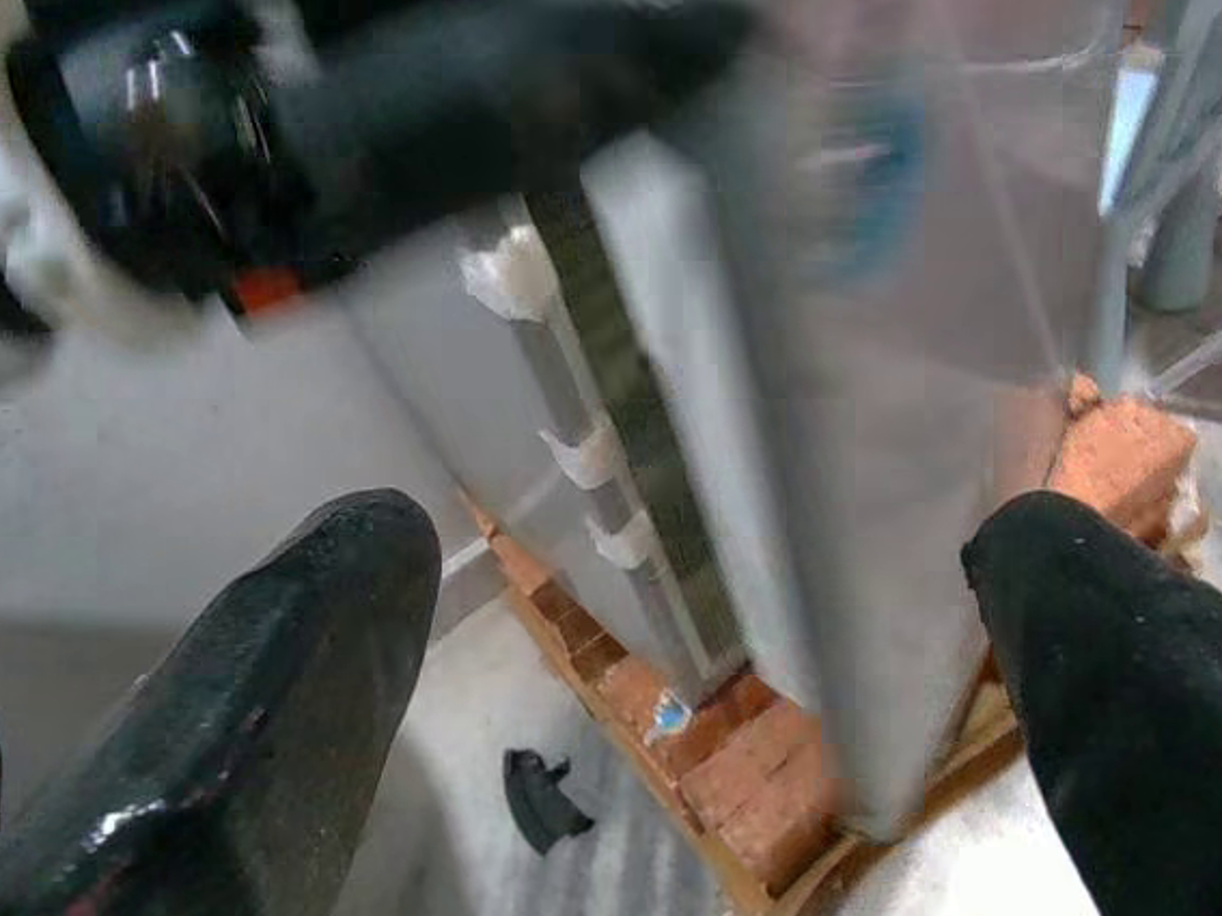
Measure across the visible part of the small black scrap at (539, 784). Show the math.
Real size: about 10.1 cm
Endpoints: (525, 749), (561, 839)
Apparent size = sqrt((561 - 525)^2 + (839 - 749)^2) = 97 px
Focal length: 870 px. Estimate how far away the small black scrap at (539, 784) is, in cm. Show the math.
Distance from the camera = focal length * real size / apparent size = 870 * 10.1 / 97 = 90.6 cm
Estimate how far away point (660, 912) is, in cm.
81.1
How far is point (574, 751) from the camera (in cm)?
93.2
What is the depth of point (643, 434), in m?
0.433
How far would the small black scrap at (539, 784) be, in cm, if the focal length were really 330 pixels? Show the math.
Distance from the camera = focal length * real size / apparent size = 330 * 10.1 / 97 = 34.4 cm
